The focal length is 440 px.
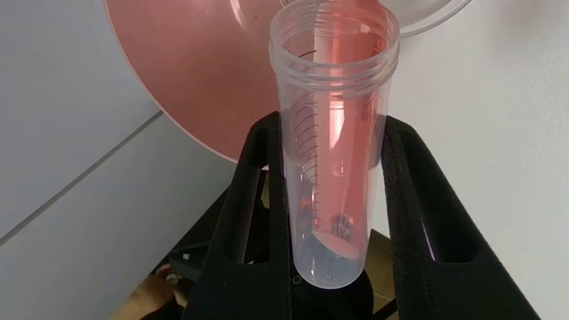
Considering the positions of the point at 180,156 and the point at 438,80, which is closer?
the point at 438,80

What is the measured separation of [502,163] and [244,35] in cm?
18.5

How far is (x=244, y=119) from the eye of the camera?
29.1cm

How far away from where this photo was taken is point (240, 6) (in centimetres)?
27.7

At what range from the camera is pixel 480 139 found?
262mm

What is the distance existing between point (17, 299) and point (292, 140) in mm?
407

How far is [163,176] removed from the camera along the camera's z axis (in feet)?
1.843

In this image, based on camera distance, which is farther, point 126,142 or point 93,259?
point 93,259

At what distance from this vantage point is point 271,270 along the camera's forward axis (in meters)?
0.080

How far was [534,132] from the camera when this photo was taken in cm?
23.8

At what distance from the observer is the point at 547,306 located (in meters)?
0.322

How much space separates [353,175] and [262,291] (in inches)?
2.13

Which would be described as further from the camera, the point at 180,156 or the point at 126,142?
the point at 180,156

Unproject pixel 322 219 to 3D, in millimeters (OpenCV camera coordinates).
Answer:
(12, 18, 132)

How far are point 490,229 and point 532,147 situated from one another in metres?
0.083

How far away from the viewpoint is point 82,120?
0.367 m

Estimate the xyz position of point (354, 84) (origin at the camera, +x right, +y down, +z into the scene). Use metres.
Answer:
(0.017, -0.018, 0.102)

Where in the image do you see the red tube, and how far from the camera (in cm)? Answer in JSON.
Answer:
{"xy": [332, 140], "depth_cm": 11.3}
